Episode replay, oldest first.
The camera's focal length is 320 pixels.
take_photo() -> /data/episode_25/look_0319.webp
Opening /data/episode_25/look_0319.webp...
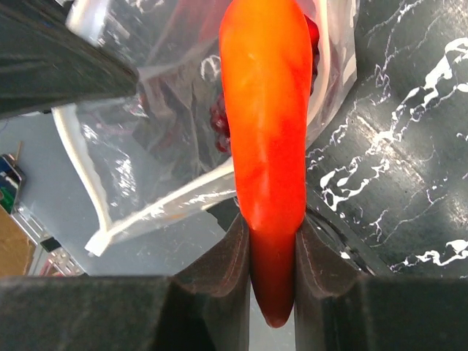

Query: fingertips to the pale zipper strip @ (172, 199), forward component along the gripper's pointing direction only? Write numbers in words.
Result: four centimetres
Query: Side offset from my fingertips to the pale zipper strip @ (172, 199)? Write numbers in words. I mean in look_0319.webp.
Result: left: six centimetres
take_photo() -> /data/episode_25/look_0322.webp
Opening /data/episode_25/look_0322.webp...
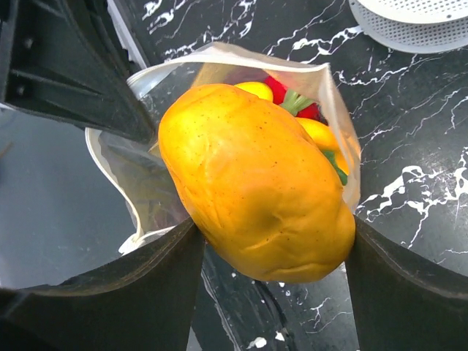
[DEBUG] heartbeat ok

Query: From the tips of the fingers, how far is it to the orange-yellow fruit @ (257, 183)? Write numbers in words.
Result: five centimetres
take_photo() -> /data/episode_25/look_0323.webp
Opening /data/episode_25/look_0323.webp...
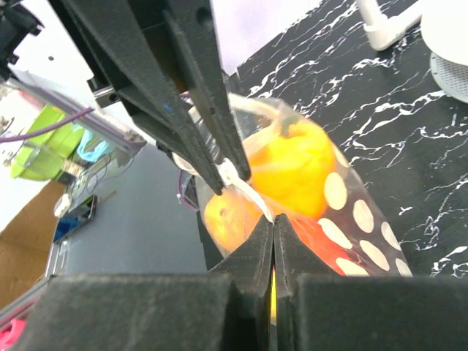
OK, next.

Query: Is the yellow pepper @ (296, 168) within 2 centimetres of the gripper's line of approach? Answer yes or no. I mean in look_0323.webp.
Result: no
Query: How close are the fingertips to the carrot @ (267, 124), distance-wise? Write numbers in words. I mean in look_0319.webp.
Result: five centimetres
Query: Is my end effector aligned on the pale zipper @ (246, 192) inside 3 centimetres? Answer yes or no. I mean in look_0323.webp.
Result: yes
